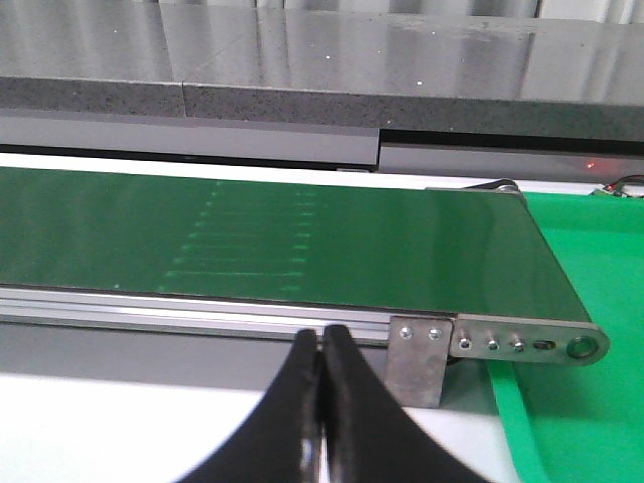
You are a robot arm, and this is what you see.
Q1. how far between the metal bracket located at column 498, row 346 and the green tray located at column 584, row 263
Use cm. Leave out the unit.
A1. 21.8

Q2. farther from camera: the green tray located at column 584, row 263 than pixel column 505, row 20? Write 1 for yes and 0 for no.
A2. 0

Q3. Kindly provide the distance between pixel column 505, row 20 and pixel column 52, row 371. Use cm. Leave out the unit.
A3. 100.3

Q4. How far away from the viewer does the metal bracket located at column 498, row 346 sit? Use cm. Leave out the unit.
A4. 26.9

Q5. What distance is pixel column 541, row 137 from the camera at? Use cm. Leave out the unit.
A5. 56.8

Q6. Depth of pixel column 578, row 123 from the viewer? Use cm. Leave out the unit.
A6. 53.2

